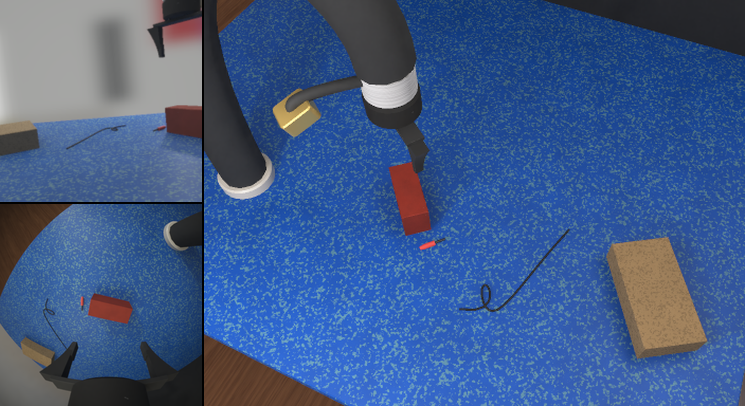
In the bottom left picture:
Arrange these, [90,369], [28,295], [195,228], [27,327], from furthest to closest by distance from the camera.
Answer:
[90,369]
[27,327]
[28,295]
[195,228]

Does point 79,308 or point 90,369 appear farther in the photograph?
point 90,369

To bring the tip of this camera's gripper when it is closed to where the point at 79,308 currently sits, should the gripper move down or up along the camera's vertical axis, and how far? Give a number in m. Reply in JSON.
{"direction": "up", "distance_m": 0.051}

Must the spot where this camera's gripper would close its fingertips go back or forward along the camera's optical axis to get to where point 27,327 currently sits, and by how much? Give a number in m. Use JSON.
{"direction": "forward", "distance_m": 0.216}

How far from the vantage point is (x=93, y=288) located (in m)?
0.284

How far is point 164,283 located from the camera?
261mm

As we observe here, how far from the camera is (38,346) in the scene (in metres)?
0.379

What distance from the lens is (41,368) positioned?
59.6cm

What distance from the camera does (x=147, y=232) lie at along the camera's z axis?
0.214 m

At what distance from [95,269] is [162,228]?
228 mm

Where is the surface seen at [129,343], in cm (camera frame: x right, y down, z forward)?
(9.9, 13.8, 34.7)

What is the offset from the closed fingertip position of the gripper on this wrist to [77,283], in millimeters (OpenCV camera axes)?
(-76, -120, 136)

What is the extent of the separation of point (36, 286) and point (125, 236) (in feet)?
0.993

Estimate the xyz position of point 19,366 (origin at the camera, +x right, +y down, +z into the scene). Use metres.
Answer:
(-0.541, 0.395, 0.461)

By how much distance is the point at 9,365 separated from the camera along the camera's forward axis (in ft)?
1.311

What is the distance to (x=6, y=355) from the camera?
419 mm

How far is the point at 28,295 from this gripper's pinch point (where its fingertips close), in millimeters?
325

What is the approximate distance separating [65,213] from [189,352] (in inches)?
30.29

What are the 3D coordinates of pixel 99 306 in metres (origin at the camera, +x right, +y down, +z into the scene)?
(-0.003, 0.003, 0.242)

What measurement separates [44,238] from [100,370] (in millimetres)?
551

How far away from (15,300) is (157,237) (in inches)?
20.81

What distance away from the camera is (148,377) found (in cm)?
43.9

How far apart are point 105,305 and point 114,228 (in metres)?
0.200

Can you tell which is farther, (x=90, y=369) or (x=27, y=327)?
(x=90, y=369)

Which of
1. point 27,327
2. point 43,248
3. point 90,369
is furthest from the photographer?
point 90,369

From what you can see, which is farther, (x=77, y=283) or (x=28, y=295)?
(x=28, y=295)

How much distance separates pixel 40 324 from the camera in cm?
34.7
